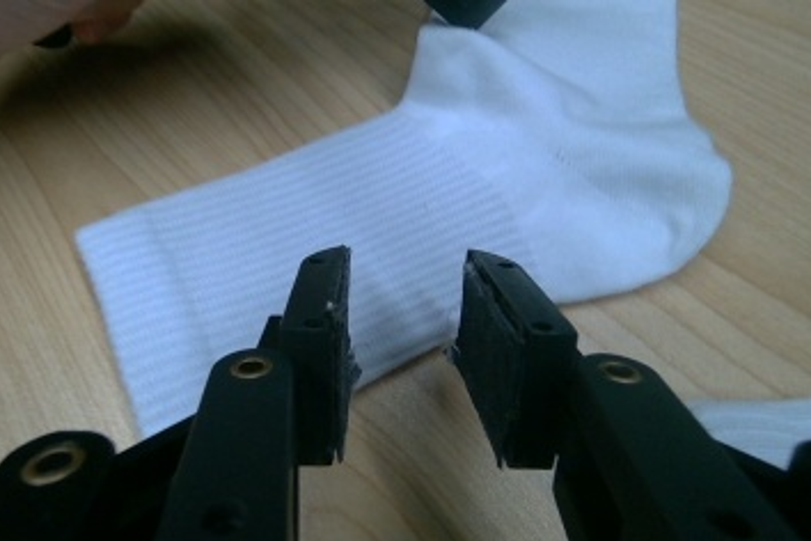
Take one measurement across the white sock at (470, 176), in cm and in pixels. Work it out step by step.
Actual span: about 17.4 cm
Edge pixels: (101, 306), (680, 103)
Span in pixels = sqrt((680 - 101)^2 + (306 - 103)^2) = 614 px
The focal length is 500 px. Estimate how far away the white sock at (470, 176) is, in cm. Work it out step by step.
Depth = focal length * actual span / span in pixels = 500 * 17.4 / 614 = 14.2 cm
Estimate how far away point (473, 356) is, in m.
0.090
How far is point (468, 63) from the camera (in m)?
0.149
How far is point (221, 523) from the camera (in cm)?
4.7
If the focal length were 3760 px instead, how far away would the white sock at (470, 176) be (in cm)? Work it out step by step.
Depth = focal length * actual span / span in pixels = 3760 * 17.4 / 614 = 106.6 cm
